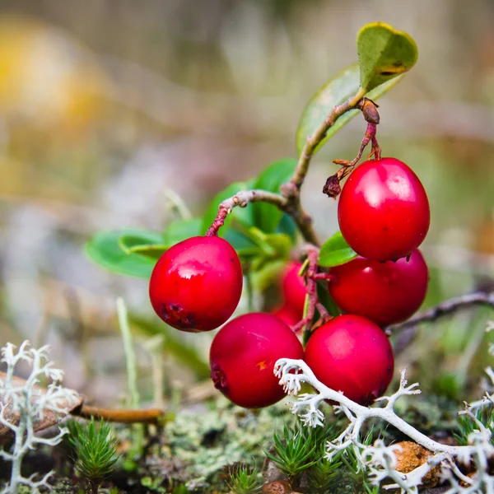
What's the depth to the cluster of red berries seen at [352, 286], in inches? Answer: 3.2 inches
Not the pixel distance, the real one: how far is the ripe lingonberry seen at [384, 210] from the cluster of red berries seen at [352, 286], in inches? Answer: 0.4 inches
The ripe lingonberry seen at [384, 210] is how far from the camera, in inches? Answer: 2.9 inches
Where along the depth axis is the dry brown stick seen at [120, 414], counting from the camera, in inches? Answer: 3.5 inches
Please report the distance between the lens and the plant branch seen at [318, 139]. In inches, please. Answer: 3.2 inches
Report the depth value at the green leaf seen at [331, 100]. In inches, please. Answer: 3.6 inches
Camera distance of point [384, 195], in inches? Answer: 2.9 inches
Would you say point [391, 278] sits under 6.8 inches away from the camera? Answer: yes
